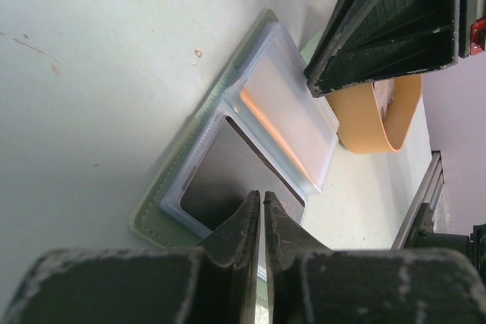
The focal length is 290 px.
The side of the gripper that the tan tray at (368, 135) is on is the right.
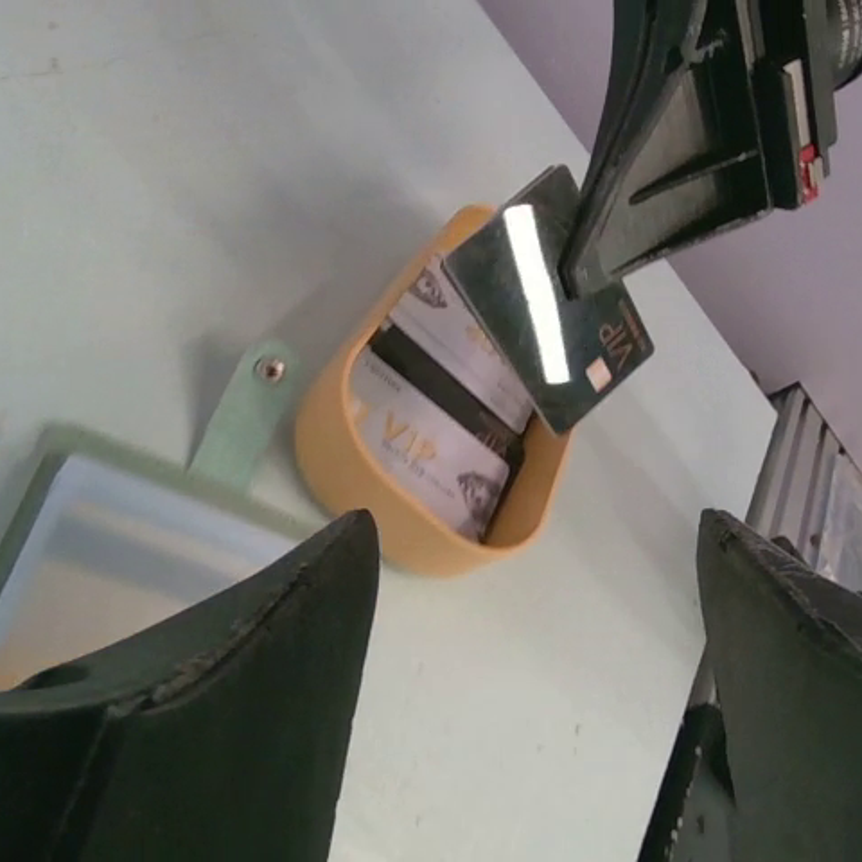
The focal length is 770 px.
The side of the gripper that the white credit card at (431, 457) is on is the left.
